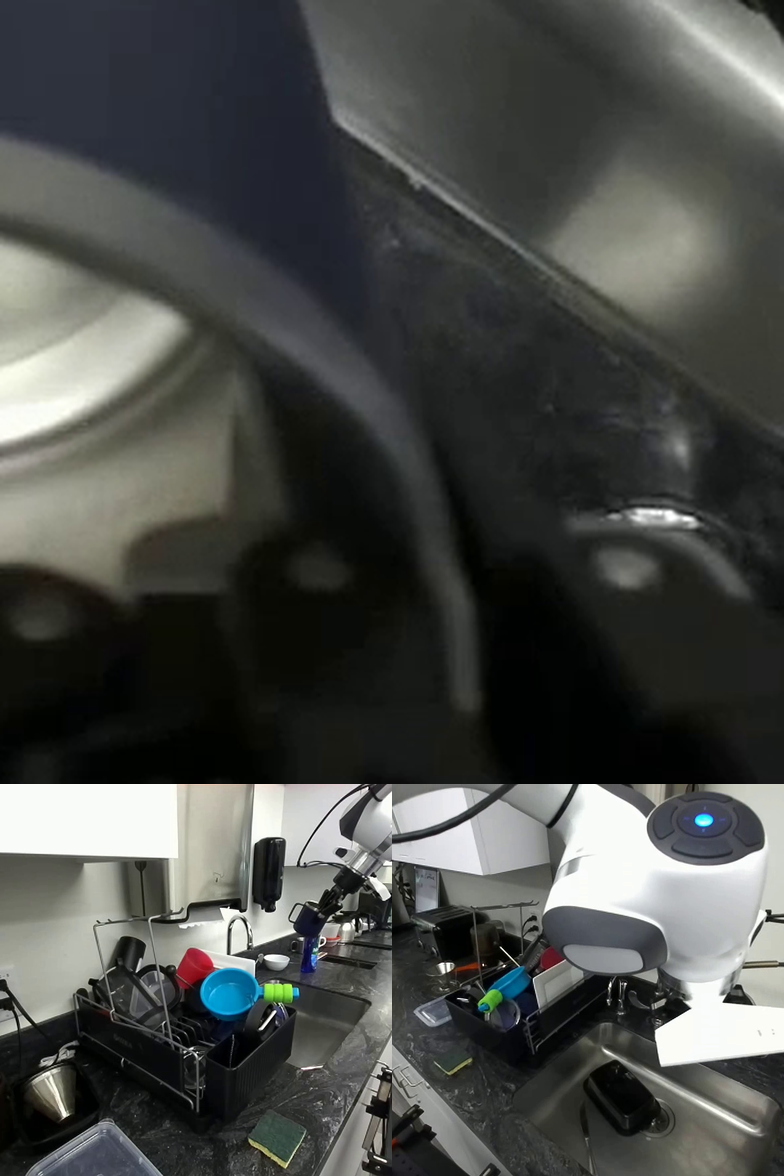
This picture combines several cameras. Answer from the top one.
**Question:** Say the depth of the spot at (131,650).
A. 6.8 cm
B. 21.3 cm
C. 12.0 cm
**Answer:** C.

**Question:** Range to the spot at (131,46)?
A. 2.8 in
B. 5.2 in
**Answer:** B.

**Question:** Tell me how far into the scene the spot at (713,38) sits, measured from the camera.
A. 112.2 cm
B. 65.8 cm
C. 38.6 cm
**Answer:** B.

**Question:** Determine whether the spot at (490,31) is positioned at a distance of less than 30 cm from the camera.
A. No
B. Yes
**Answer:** A.

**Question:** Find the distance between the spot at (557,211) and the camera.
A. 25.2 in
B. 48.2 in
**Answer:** A.

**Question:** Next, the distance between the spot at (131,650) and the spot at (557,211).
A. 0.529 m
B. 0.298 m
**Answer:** A.

